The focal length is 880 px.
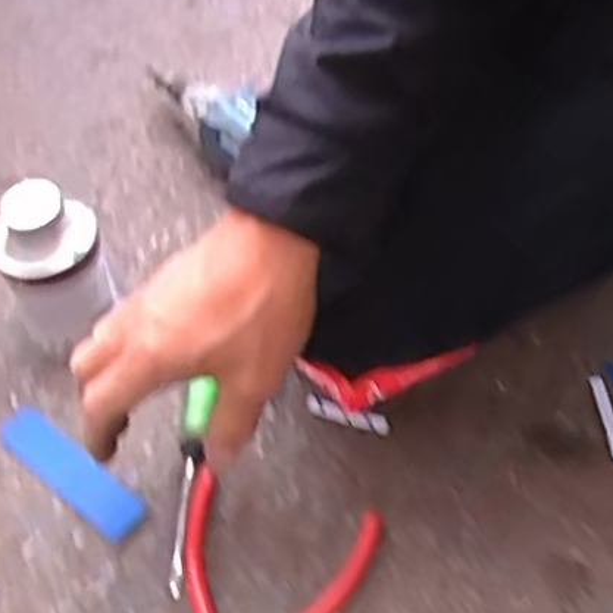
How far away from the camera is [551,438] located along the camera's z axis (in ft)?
1.81

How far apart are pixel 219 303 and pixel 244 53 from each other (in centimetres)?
50.9

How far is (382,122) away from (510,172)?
73 mm

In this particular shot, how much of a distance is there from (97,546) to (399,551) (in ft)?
0.57

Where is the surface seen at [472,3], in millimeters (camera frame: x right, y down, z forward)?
(73, -133, 371)

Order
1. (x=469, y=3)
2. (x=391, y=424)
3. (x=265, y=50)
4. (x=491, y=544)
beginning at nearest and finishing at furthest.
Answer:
(x=469, y=3)
(x=491, y=544)
(x=391, y=424)
(x=265, y=50)

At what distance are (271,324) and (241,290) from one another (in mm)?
22

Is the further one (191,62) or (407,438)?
(191,62)

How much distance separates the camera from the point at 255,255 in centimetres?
41.4

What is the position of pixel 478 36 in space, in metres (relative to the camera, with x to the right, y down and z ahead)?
(0.077, -0.120, 0.379)

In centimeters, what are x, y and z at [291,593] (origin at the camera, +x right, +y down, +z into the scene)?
(-0.7, 15.7, 49.8)

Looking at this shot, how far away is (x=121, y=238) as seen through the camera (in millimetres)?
695

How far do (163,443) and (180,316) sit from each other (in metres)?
0.17

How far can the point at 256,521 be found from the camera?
0.54 metres

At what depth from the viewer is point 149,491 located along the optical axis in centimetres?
54.0

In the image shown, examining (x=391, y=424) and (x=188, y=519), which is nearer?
(x=188, y=519)

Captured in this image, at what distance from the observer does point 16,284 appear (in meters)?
0.55

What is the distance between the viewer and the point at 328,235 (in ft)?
1.37

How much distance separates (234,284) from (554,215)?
0.17 metres

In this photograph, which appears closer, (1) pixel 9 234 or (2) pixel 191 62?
(1) pixel 9 234

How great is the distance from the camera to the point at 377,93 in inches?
15.44

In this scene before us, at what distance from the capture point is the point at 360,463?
0.55m

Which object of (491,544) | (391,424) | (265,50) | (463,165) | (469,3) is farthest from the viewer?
(265,50)
